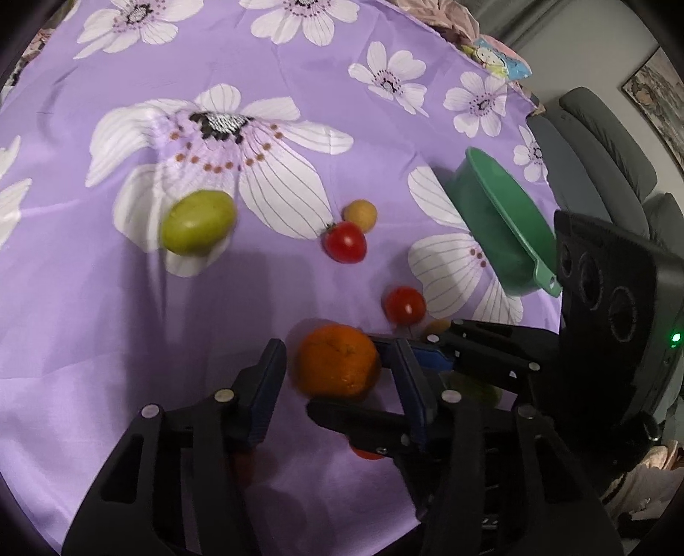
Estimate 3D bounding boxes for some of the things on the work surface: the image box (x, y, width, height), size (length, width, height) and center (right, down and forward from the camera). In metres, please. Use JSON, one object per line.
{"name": "red cherry tomato", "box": [323, 222, 44, 41], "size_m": [0.028, 0.021, 0.021], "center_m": [0.001, -0.023, 0.180]}

